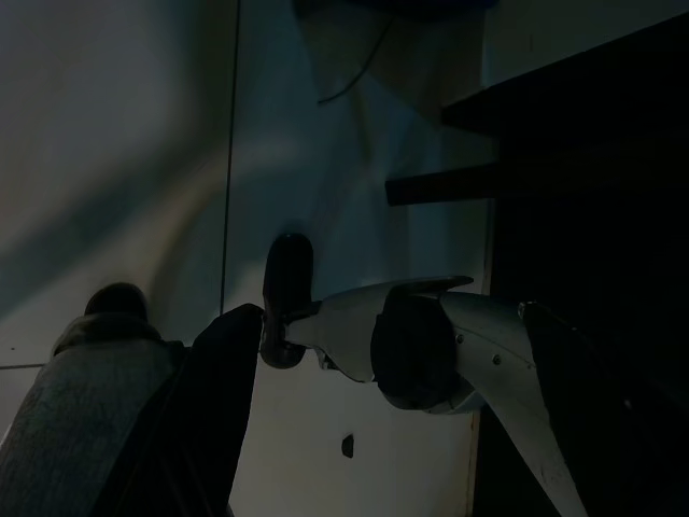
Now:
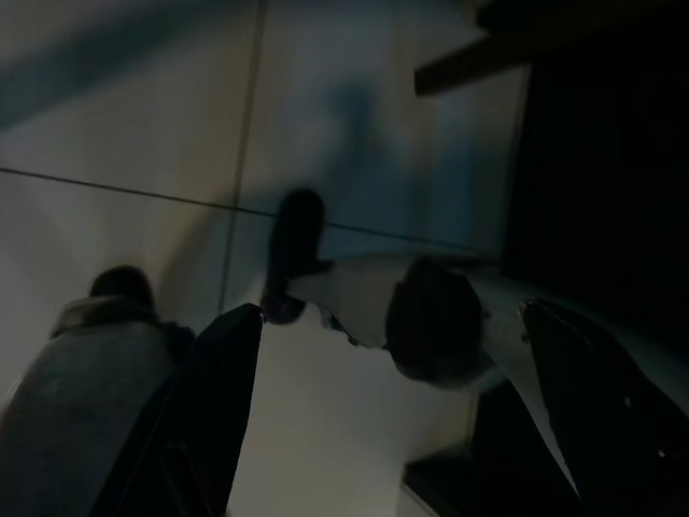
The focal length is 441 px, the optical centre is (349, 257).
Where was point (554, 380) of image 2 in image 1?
on the gripper
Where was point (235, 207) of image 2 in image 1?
hidden
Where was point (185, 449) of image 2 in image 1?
on the gripper
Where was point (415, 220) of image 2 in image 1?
hidden
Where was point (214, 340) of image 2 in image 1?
on the gripper
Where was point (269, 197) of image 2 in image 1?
hidden
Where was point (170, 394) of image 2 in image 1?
on the gripper
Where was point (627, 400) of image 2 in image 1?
on the gripper
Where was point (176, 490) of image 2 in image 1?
on the gripper
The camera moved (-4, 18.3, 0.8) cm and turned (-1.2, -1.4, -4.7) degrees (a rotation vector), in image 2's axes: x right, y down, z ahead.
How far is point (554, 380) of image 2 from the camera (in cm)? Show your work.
Same point in image 1: it moves with the camera, so can't triangulate
Estimated depth ≈ 9.4 cm
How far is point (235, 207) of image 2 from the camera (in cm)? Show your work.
Same point in image 1: hidden, so can't triangulate
Estimated depth ≈ 58.6 cm
